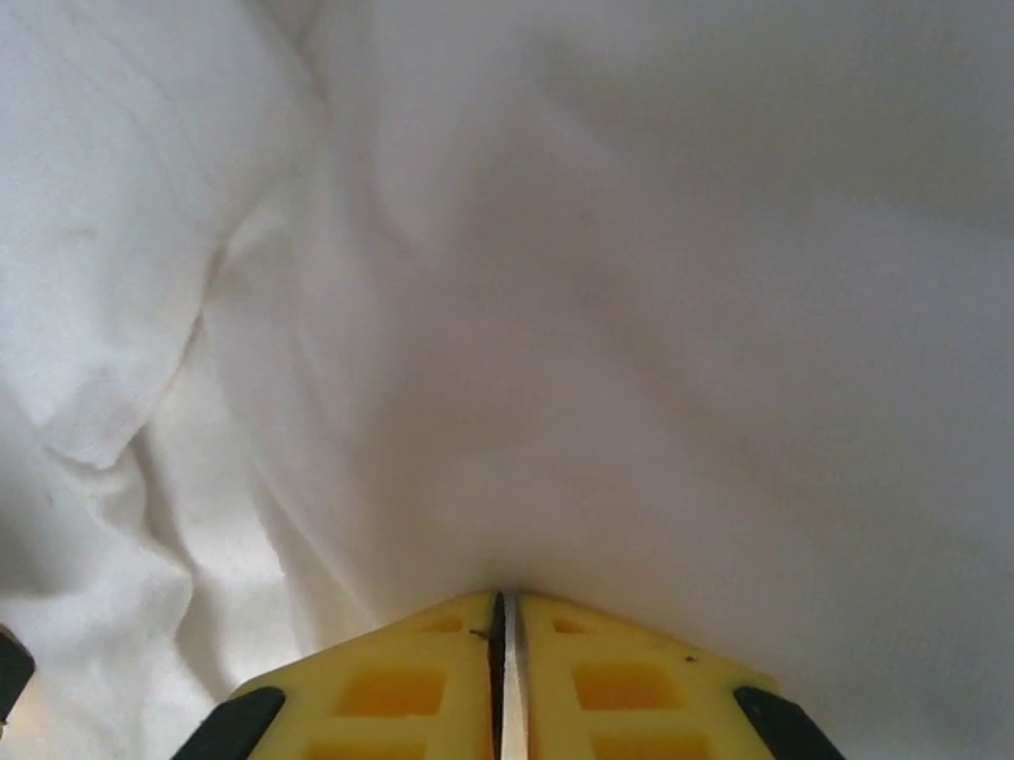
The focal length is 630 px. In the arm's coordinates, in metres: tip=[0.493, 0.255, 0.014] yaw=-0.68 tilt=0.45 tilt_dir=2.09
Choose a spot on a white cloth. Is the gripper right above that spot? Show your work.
White cloth: at (607, 304)
Where the gripper would land: (511, 622)
Gap right in the picture ≈ 0.013 m
Gap up in the picture ≈ 0.049 m
Picture right, in the arm's axes = (cos(yaw), sin(yaw)) = (cos(-0.68), sin(-0.68)) = (0.778, -0.629)
Picture up, in the arm's axes = (-sin(yaw), cos(yaw)) = (0.629, 0.778)
Move = gap right × picture right + gap up × picture up = 0.013 × (0.778, -0.629) + 0.049 × (0.629, 0.778) = (0.041, 0.030) m
Target = tip + move = (0.493, 0.255) + (0.041, 0.030) = (0.534, 0.285) m
Length of the move = √(0.041² + 0.030²) = 0.051 m
Lined up (within 0.02 m)? 0.051 ≥ 0.02, so no
